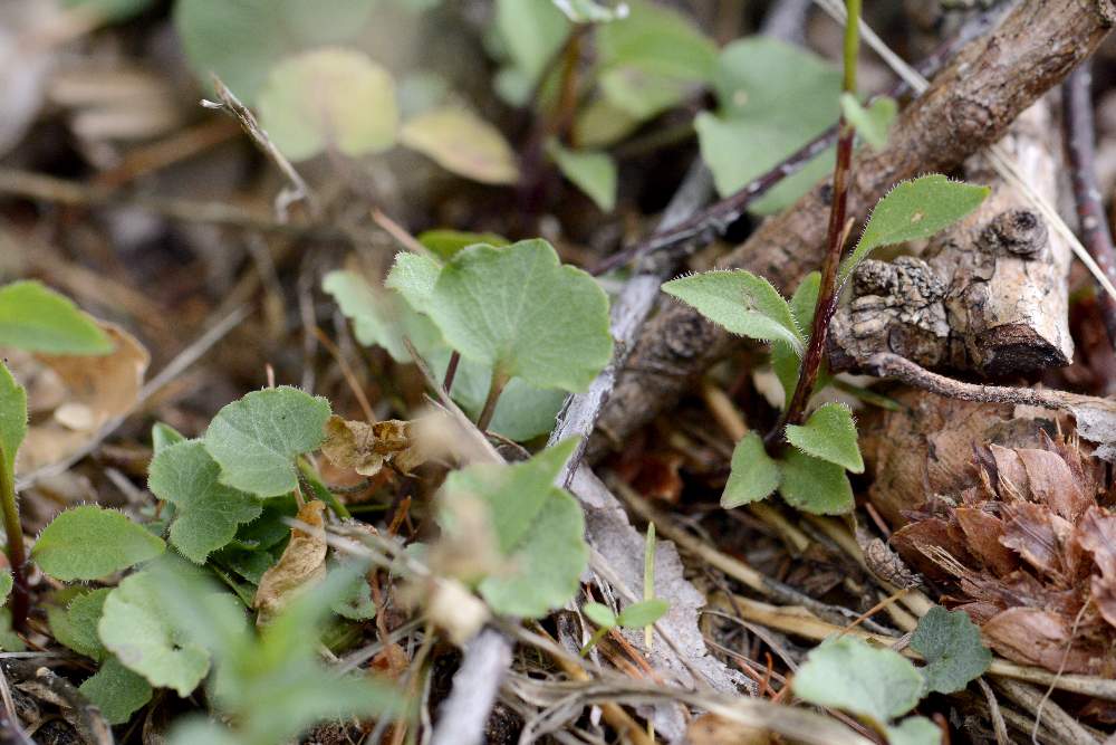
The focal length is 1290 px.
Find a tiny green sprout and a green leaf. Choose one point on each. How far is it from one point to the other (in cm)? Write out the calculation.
Tiny green sprout: at (622, 618), depth ≈ 15.7 cm
Green leaf: at (525, 315), depth ≈ 16.9 cm
Difference across the image ≈ 3.9 cm
Depth difference = 16.9 - 15.7 = 1.2 cm
Total distance = sqrt(difference across the image^2 + depth difference^2) = sqrt(3.9^2 + 1.2^2) = 4.1 cm
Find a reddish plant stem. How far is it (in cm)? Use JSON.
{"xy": [827, 283], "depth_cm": 16.8}
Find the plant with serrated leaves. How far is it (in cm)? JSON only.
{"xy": [800, 352], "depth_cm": 17.5}
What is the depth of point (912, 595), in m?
0.18
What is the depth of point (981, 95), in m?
0.19
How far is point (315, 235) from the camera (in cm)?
25.7
